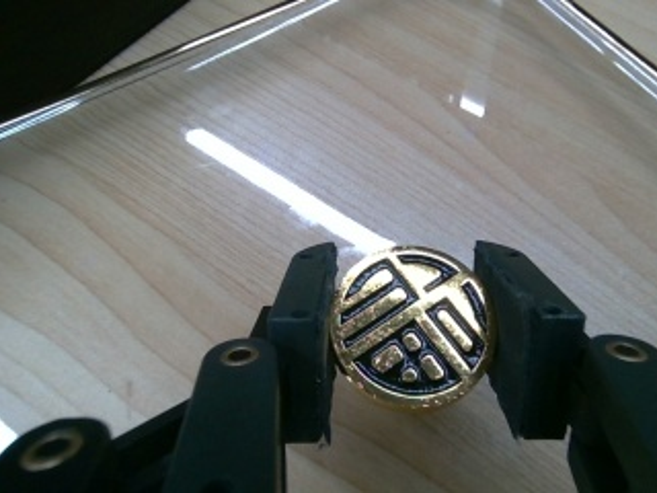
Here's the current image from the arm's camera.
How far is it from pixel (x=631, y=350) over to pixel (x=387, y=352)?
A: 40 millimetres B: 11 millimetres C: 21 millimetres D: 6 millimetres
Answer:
A: 40 millimetres
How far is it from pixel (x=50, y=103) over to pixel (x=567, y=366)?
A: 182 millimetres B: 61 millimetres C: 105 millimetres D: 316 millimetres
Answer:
A: 182 millimetres
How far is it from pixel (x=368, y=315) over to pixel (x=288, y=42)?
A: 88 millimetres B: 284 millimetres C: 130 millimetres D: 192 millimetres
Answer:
C: 130 millimetres
